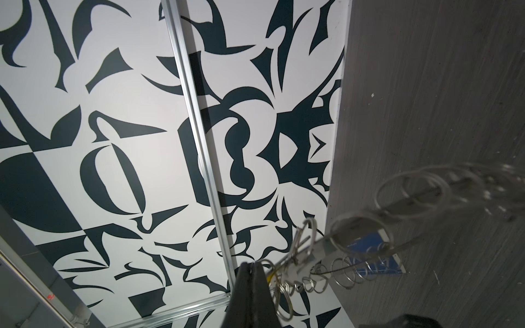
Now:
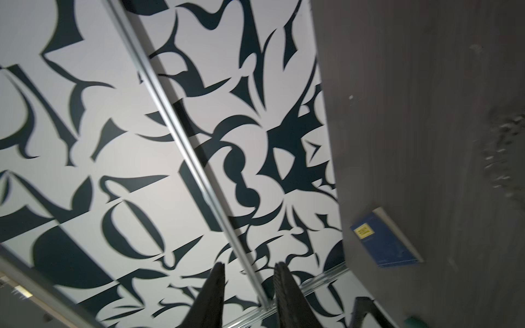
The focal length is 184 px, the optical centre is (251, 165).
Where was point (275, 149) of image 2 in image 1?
[281, 135]
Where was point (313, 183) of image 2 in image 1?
[309, 180]
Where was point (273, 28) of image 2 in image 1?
[309, 6]
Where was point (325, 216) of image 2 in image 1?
[312, 217]
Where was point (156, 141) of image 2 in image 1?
[162, 89]
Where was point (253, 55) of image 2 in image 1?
[283, 28]
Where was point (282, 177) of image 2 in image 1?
[281, 165]
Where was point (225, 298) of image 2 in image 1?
[195, 276]
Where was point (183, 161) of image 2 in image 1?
[186, 120]
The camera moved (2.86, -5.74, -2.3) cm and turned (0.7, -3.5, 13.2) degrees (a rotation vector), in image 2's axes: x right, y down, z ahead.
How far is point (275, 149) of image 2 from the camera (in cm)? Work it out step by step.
In image 1: (281, 135)
Lens distortion: small
Without the rotation = (281, 135) rotated by (-0.7, 3.5, -13.2) degrees = (285, 130)
Shift in y = 130 - 149 = -19 px
Pixels from centre = 130 - 165 = -35 px
Depth = (focal length * move down - pixels from centre * move ahead) / shift = (184 * (-5.74) - (-35) * (-2.3)) / (-19) = (-1056.16 - 80.5) / (-19) = -1136.66 / (-19) = 59.8 cm
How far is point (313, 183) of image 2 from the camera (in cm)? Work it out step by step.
In image 1: (309, 180)
Lens distortion: small
Without the rotation = (309, 180) rotated by (-0.7, 3.5, -13.2) degrees = (324, 167)
Shift in y = 167 - 183 = -16 px
Pixels from centre = 167 - 165 = 2 px
Depth = (focal length * move down - pixels from centre * move ahead) / shift = (184 * (-5.74) - 2 * (-2.3)) / (-16) = (-1056.16 - (-4.6)) / (-16) = -1051.56 / (-16) = 65.7 cm
